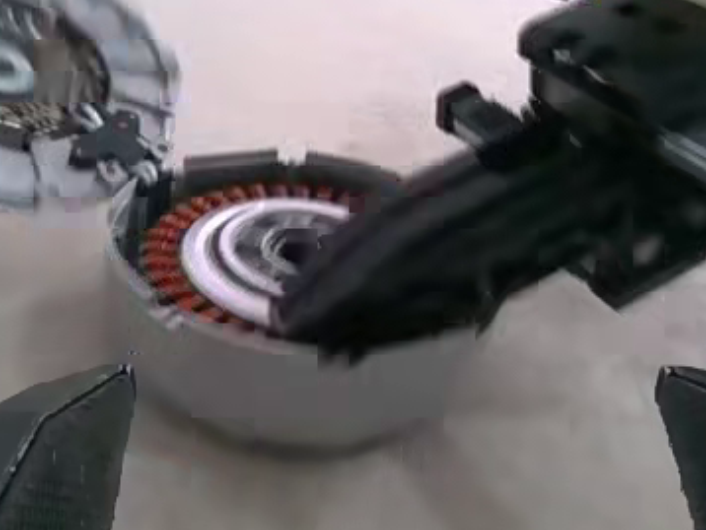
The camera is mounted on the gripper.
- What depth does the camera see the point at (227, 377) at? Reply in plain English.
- The point at (227, 377) is at a depth of 6.0 inches.
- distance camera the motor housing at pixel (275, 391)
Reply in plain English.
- The range from the camera to the motor housing at pixel (275, 391) is 6.0 inches.
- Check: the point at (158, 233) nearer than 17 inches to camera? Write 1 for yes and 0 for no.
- 1
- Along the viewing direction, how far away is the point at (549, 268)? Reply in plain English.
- The depth at the point at (549, 268) is 6.2 inches.
